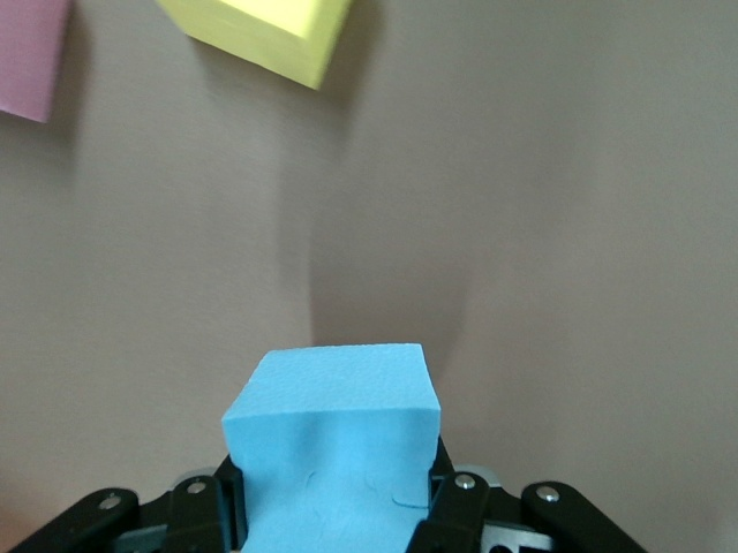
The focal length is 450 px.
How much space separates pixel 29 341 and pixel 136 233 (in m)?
0.076

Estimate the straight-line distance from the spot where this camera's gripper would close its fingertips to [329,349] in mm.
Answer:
34

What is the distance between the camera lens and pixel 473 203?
214 millimetres

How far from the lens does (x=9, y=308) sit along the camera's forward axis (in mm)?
212

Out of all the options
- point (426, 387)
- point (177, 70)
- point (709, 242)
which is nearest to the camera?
point (426, 387)

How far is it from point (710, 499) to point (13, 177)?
1.282 ft

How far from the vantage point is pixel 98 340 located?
8.49 inches

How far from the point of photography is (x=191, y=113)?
0.202m

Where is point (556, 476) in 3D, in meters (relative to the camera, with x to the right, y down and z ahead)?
(0.099, 0.106, 0.237)

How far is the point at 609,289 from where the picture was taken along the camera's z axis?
0.732 feet

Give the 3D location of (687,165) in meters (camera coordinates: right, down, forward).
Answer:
(0.154, -0.055, 0.216)

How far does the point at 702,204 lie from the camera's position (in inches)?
8.61

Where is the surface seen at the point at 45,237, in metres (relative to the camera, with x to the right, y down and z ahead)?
(-0.154, -0.019, 0.208)

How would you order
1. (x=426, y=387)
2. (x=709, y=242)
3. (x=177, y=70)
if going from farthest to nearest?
(x=709, y=242) > (x=177, y=70) > (x=426, y=387)

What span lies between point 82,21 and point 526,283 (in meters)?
0.236

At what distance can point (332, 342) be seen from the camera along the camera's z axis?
0.724 ft

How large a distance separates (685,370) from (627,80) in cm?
15.0

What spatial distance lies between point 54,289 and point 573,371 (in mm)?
260

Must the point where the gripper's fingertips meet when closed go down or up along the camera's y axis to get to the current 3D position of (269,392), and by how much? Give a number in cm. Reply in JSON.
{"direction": "up", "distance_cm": 2.5}

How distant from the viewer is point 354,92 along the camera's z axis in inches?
8.02

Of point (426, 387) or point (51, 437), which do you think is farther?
point (51, 437)

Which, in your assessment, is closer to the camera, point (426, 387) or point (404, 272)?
point (426, 387)

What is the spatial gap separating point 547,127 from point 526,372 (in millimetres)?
121

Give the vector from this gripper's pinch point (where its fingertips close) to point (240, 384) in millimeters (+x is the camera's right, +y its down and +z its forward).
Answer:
(-55, -7, 58)

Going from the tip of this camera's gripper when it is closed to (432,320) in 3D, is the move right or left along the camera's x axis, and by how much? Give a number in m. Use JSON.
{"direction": "right", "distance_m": 0.041}

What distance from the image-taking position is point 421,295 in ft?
0.719

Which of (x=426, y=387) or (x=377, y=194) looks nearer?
(x=426, y=387)
